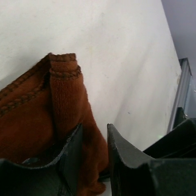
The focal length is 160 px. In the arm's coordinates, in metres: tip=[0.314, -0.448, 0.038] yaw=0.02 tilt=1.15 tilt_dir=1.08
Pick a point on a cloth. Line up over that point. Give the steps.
Cloth: at (19, 122)
Spot straight below the gripper: (89, 125)
Error right in the image ~ -0.061 m
Error up in the image ~ 0.004 m
Image right, in the arm's axes = (cos(yaw), sin(yaw)) = (cos(0.02), sin(0.02)) = (1.000, 0.020)
Image up, in the arm's axes = (-sin(yaw), cos(yaw)) = (-0.020, 1.000)
Move = error right * image right + error up * image up = -0.061 * (1.000, 0.020) + 0.004 * (-0.020, 1.000) = (-0.061, 0.003) m
Goal = tip + move = (0.314, -0.448) + (-0.061, 0.003) = (0.253, -0.445) m
Distance to move = sqrt((-0.061)**2 + 0.003**2) = 0.061 m
Lined up to begin with (within 0.02 m)? 0.061 >= 0.02, so no
